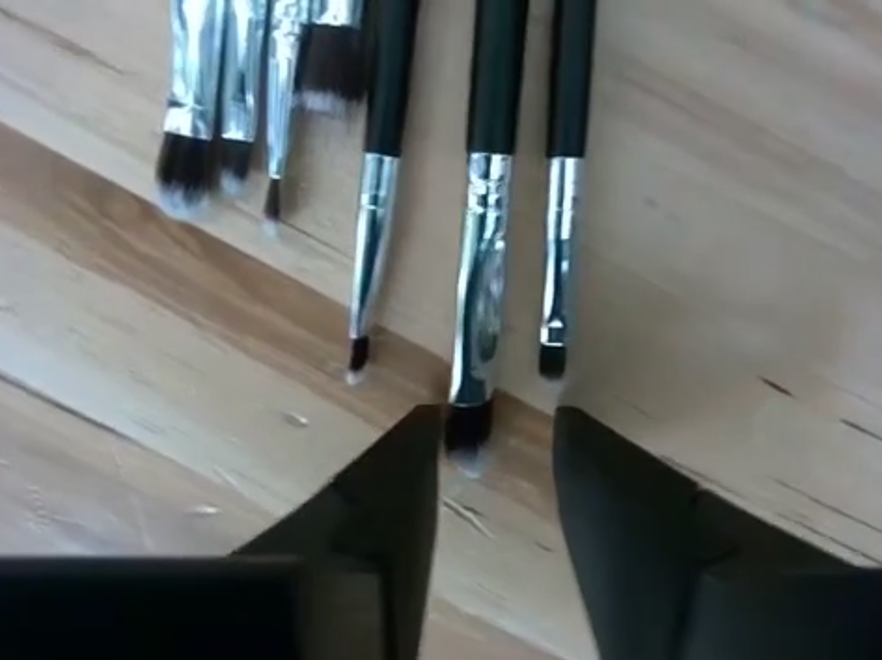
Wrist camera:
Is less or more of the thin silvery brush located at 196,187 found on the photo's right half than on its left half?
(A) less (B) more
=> A
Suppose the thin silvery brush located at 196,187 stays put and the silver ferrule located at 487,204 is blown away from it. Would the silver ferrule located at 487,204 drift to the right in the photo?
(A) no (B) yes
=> B
